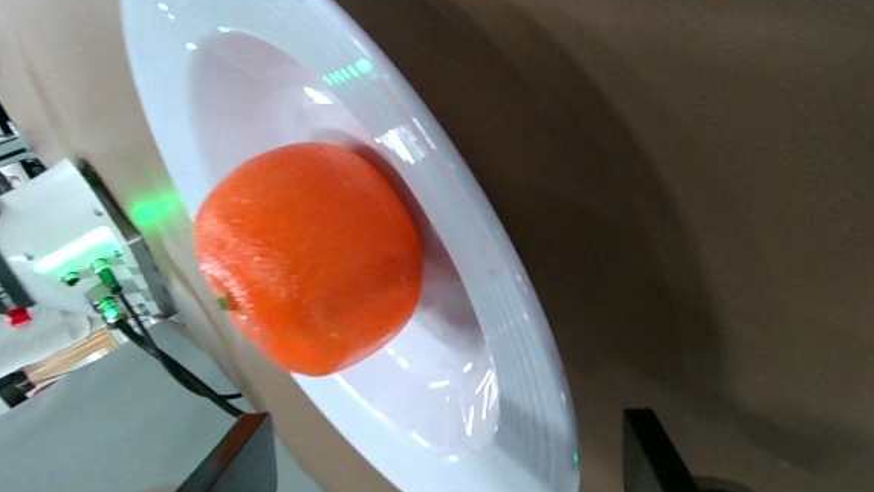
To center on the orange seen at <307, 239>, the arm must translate left.
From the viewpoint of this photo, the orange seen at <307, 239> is 16.5cm away.
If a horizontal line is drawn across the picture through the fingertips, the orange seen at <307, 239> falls above it.
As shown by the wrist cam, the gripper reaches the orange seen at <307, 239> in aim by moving up.
